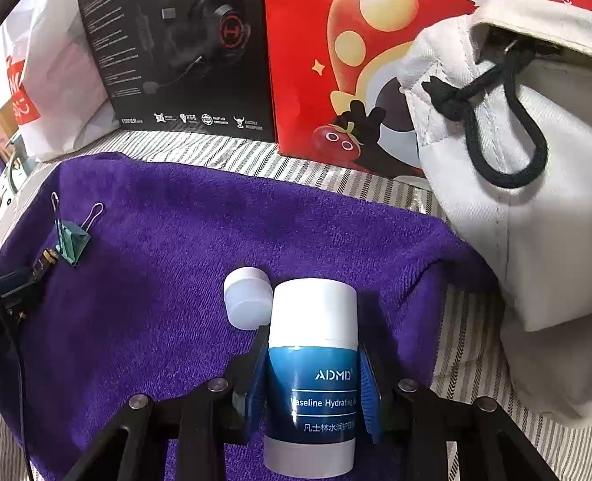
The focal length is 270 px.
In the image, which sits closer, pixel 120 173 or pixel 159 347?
pixel 159 347

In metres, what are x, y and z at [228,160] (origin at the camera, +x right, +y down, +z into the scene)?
(-0.055, -0.066, 0.207)

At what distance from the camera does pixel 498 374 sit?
0.106 metres

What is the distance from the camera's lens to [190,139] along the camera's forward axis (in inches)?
9.03

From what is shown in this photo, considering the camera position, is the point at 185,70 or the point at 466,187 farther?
the point at 185,70

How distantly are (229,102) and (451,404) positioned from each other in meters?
0.231

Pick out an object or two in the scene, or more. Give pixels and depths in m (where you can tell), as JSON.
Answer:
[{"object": "blue-and-white tube", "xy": [312, 375], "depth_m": 0.079}, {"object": "small white cap", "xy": [248, 298], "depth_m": 0.113}, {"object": "pale drawstring pouch", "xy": [547, 214]}]

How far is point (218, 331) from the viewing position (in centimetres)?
12.6

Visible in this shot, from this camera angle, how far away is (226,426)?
0.057 meters

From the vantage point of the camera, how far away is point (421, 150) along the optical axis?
0.101 metres

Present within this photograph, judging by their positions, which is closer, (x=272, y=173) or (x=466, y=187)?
(x=466, y=187)

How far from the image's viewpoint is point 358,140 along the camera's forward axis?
15.7cm

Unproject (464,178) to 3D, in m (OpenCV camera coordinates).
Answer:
(0.054, -0.021, 0.072)

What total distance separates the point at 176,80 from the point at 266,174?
12.2 cm

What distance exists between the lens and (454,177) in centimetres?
7.7

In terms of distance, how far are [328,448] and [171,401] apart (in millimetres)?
52

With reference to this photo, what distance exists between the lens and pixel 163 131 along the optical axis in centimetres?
24.3

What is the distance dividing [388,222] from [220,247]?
9.3 cm
